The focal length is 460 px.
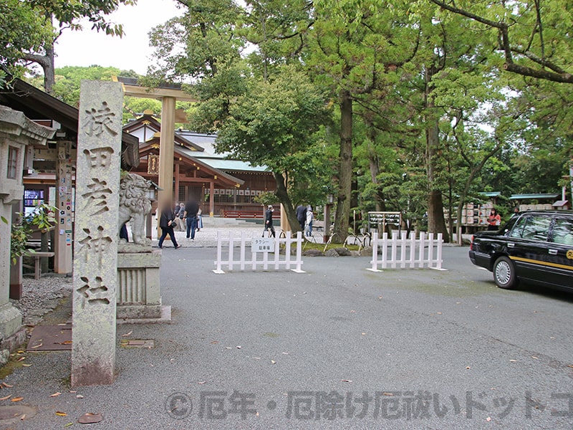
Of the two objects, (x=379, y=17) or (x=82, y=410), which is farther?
(x=379, y=17)

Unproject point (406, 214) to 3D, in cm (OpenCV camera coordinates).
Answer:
(651, -2, 2503)

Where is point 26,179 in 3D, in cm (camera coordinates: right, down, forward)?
(-799, -109, 1438)

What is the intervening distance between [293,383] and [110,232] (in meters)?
2.11

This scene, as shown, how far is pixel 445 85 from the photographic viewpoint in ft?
59.4

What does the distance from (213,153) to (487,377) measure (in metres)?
37.0

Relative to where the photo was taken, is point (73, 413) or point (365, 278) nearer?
point (73, 413)

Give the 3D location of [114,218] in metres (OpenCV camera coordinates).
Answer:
(-1.52, 0.03, 4.14)

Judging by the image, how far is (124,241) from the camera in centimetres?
652

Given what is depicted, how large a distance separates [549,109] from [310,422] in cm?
1754

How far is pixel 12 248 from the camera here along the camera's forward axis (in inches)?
218

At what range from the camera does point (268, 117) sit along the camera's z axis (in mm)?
15543

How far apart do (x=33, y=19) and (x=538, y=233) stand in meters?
9.36

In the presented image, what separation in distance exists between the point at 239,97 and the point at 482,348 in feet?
43.4

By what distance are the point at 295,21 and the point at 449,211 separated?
39.2 ft

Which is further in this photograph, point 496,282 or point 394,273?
point 394,273

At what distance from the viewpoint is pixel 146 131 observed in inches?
1373

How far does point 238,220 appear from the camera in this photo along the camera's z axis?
1445 inches

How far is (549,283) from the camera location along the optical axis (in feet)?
28.0

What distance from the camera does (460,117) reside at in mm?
21131

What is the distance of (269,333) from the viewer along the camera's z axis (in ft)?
19.4

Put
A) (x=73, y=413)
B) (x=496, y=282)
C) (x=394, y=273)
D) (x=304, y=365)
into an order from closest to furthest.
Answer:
(x=73, y=413) → (x=304, y=365) → (x=496, y=282) → (x=394, y=273)

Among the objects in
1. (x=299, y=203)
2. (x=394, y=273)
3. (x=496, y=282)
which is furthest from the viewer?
(x=299, y=203)
